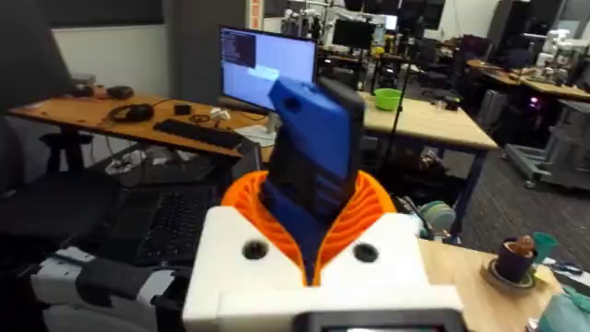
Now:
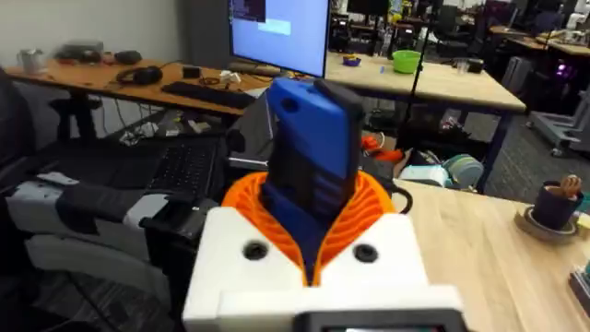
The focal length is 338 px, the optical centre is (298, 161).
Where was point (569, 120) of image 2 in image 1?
[541, 153]
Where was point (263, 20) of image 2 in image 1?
[253, 66]
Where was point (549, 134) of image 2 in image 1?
[523, 166]
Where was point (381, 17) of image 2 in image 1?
[365, 50]
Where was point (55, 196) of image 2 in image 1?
[75, 274]
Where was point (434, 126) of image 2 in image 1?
[414, 163]
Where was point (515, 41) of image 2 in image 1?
[491, 75]
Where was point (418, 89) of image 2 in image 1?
[397, 129]
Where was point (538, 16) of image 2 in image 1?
[511, 51]
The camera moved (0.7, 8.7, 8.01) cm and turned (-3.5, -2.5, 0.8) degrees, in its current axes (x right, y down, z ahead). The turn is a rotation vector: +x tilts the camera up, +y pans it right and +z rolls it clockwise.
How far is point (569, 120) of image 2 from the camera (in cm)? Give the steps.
Match in image 1: (541, 153)
Lens distortion: small
Without the rotation = (541, 153) rotated by (3.5, 2.5, -0.8) degrees = (565, 128)
Shift in y = 128 - 120 = 8 px, too small to triangulate
Depth ≈ 421.8 cm
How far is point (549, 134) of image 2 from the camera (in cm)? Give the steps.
Match in image 1: (523, 166)
Lens distortion: small
Without the rotation = (523, 166) rotated by (3.5, 2.5, -0.8) degrees = (545, 142)
Shift in y = 142 - 134 = 8 px, too small to triangulate
Depth ≈ 389.7 cm
